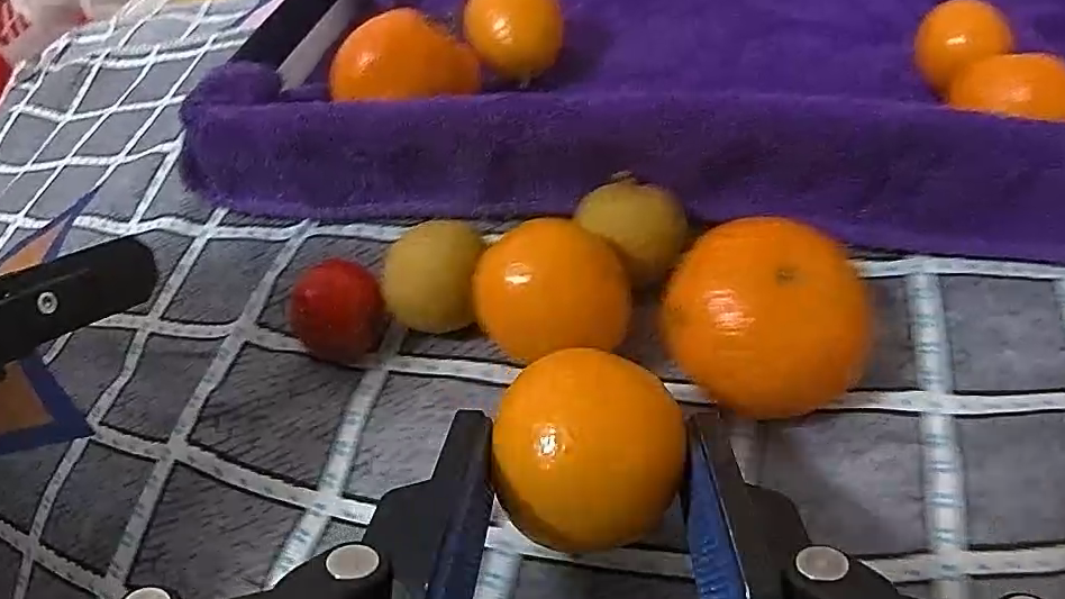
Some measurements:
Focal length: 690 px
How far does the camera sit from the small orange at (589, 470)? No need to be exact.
99 mm
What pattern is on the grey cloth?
A grid of white lines
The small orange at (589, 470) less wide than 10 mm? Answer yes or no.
No
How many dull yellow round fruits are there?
There are two.
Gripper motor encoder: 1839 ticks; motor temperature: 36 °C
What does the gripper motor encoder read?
The gripper motor encoder reads 1839 ticks.
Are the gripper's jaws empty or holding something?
They are holding a round orange fruit.
